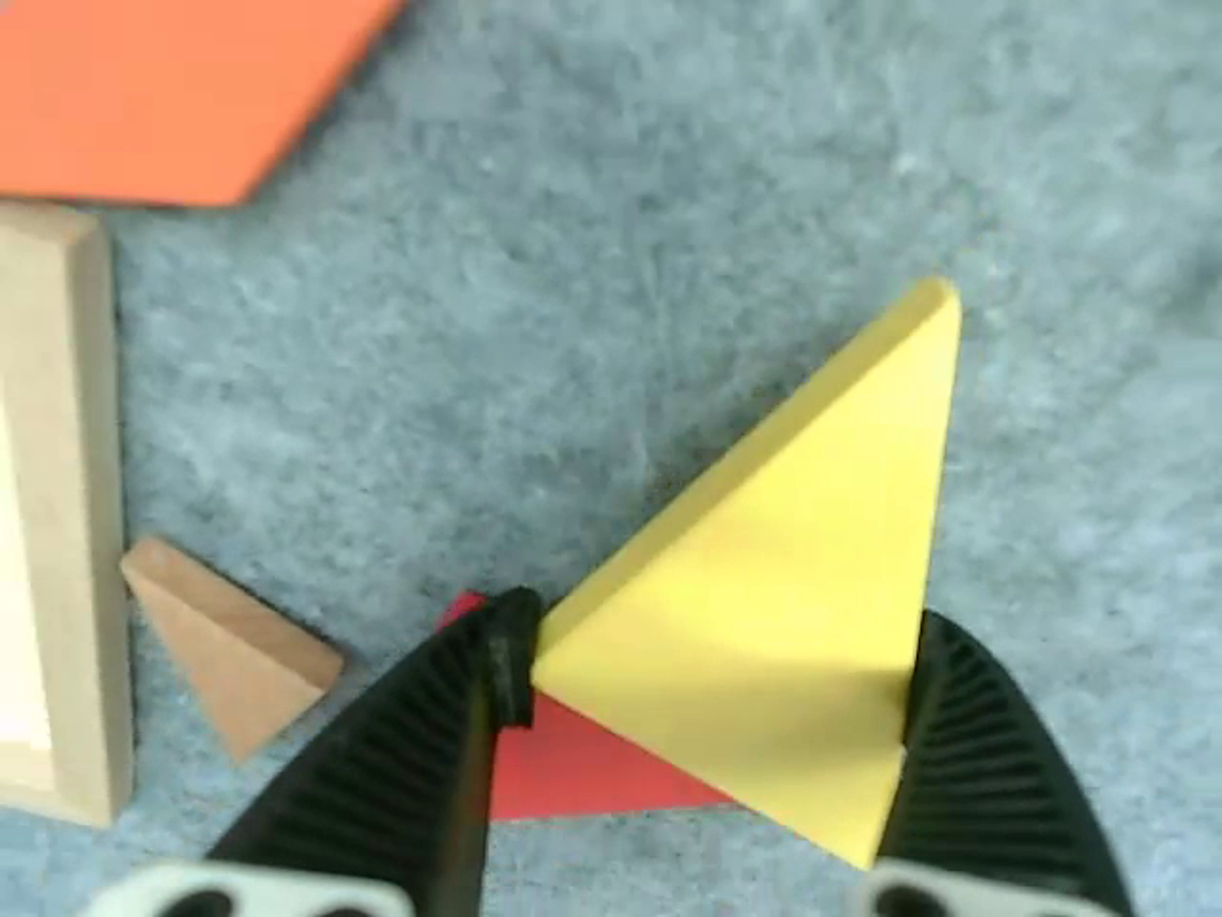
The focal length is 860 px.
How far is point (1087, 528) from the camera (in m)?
0.12
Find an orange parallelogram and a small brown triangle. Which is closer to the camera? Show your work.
Orange parallelogram: at (174, 86), depth: about 8.3 cm
Small brown triangle: at (231, 660), depth: about 13.2 cm
Comparison: 8.3 < 13.2
Answer: orange parallelogram
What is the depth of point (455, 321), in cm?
10.7
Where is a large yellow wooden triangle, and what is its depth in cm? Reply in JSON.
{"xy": [802, 537], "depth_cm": 10.0}
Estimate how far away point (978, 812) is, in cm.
8.4
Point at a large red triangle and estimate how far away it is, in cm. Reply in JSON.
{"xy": [575, 770], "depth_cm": 14.3}
